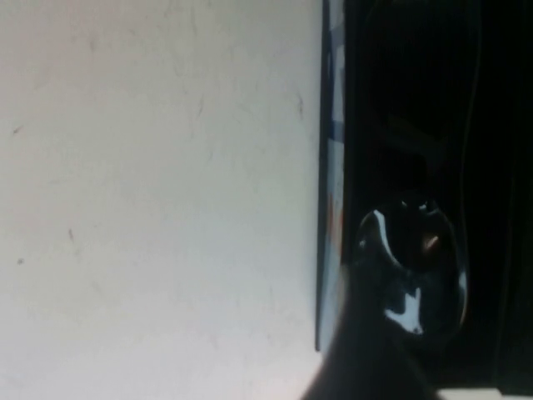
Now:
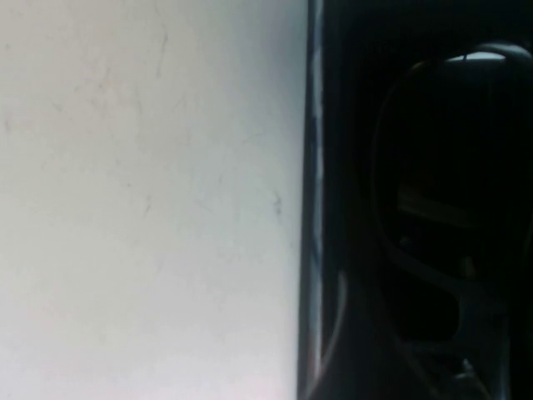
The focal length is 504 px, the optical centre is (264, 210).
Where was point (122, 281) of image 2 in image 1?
[178, 172]
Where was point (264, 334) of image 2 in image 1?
[289, 212]
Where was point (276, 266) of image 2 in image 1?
[298, 157]
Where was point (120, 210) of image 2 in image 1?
[177, 114]
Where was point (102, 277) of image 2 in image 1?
[162, 169]
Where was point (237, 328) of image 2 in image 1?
[269, 208]
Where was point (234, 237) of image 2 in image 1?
[266, 134]
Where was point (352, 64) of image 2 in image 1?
out of view
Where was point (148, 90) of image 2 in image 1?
[199, 17]
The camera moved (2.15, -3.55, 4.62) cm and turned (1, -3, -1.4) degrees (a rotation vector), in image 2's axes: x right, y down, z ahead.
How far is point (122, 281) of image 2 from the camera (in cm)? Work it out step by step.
In image 1: (178, 172)
Lens distortion: small
Corrected for the turn = (178, 172) rotated by (-1, 3, 1.4) degrees = (206, 179)
Parallax in y = 179 - 281 = -102 px
Pixels from centre = 179 - 210 = -31 px
Depth = (focal length × move down - pixels from centre × move ahead) / parallax = (504 × (-3.55) - (-31) × 4.62) / (-102) = (-1789.2 - (-143.22)) / (-102) = -1645.98 / (-102) = 16.1 cm
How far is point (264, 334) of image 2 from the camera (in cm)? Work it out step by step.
In image 1: (289, 212)
Lens distortion: small
Corrected for the turn = (289, 212) rotated by (-1, 3, 1.4) degrees = (315, 222)
Parallax in y = 222 - 334 = -112 px
Pixels from centre = 222 - 210 = 12 px
Depth = (focal length × move down - pixels from centre × move ahead) / parallax = (504 × (-3.55) - 12 × 4.62) / (-112) = (-1789.2 - 55.44) / (-112) = -1844.64 / (-112) = 16.5 cm
